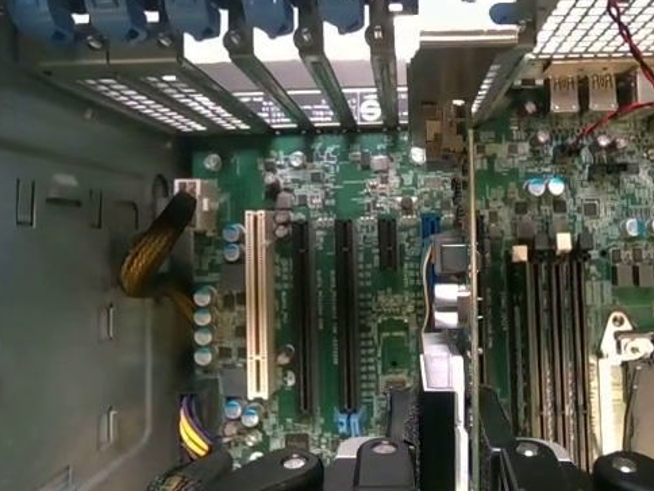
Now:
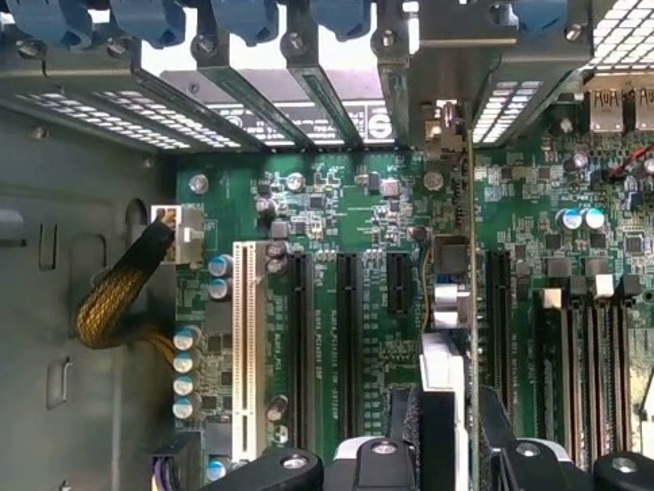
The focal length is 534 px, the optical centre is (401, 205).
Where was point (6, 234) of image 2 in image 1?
[67, 195]
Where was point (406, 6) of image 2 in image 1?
[391, 6]
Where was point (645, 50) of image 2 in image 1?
[590, 41]
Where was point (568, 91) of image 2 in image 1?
[530, 77]
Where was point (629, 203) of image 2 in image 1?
[586, 174]
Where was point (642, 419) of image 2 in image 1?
[599, 358]
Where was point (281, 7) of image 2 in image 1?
[295, 8]
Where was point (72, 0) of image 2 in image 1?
[134, 4]
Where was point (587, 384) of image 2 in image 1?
[551, 329]
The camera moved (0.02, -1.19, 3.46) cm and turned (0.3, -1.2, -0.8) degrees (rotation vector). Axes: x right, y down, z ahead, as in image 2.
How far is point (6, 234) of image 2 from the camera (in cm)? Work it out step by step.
Same point in image 1: (67, 195)
Lens distortion: small
Corrected for the turn = (67, 195) rotated by (-0.3, 1.2, 0.8) degrees = (83, 193)
Shift in x = 83 − 6 = 77 px
Pixels from centre = 83 − 401 = -318 px
Depth = (focal length × move right − pixels from centre × move ahead) / shift = (534 × 0.02 − (-318) × 3.46) / 77 = (10.68 − (-1100.28)) / 77 = 1110.96 / 77 = 14.4 cm
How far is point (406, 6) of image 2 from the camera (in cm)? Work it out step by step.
Same point in image 1: (391, 6)
Lens distortion: small
Corrected for the turn = (391, 6) rotated by (-0.3, 1.2, 0.8) degrees = (405, 9)
Shift in y = 9 − 6 = 3 px, too small to triangulate
Estimated depth ≈ 11.7 cm
